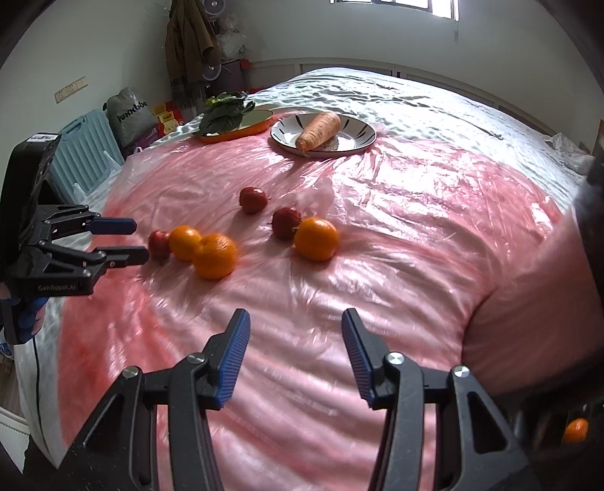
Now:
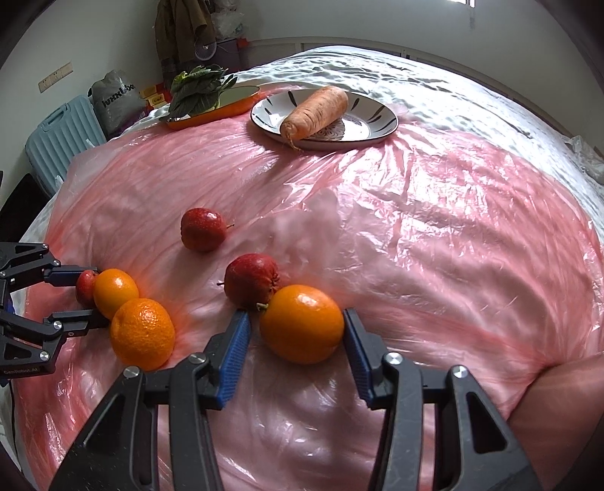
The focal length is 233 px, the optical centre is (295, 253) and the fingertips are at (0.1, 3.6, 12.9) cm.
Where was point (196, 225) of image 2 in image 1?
[251, 194]
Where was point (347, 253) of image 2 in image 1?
[338, 207]
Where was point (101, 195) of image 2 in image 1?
[160, 185]
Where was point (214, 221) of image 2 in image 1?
[261, 193]
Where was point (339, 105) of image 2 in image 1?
[333, 126]
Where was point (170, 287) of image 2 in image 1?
[230, 233]
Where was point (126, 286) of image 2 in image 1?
[195, 235]
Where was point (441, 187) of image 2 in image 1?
[400, 175]
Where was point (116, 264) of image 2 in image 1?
[184, 224]
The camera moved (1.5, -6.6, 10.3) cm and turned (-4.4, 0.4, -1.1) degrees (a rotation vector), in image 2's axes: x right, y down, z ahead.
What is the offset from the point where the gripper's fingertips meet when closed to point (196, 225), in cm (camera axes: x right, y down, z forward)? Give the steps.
In image 1: (251, 194)
Lens distortion: small
With the camera's turn undone = (251, 194) rotated by (4.4, -0.4, 1.1) degrees = (250, 174)
Disparity in x = 250 - 196 = 54 px
Pixels from centre = 250 - 295 = -45 px
Depth = (focal length * move right - pixels from centre * move ahead) / disparity = (233 * 1.5 - (-45) * 10.3) / 54 = (349.5 - (-463.5)) / 54 = 813 / 54 = 15.1 cm
Right of the camera ~ -6.9 cm
Down from the camera ~ -1.9 cm
From the fingertips = (right, down, depth) - fingertips = (-6.9, -1.9, 15.1) - (0.1, 3.6, 12.9) = (-7.0, -5.5, 2.2) cm
Is that point where the fingertips would close? no
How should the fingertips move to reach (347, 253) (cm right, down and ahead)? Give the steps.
In image 1: (338, 207)
Lens distortion: small
With the camera's turn undone = (338, 207) rotated by (4.4, -0.4, 1.1) degrees = (338, 189)
Disparity in y = 189 - 253 = -64 px
Pixels from centre = 189 - 253 = -64 px
Depth = (focal length * move down - pixels from centre * move ahead) / disparity = (233 * (-6.6) - (-64) * 10.3) / (-64) = (-1537.8 - (-659.2)) / (-64) = -878.6 / (-64) = 13.7 cm
Right of the camera = (x - centre x) * depth / focal length = (347 - 295) * 13.7 / 233 = 3.1 cm
Down from the camera = (y - centre y) * depth / focal length = (253 - 253) * 13.7 / 233 = 0.0 cm
From the fingertips = (right, down, depth) - fingertips = (3.1, 0.0, 13.7) - (0.1, 3.6, 12.9) = (3.0, -3.6, 0.8) cm
Is that point where the fingertips would close? no
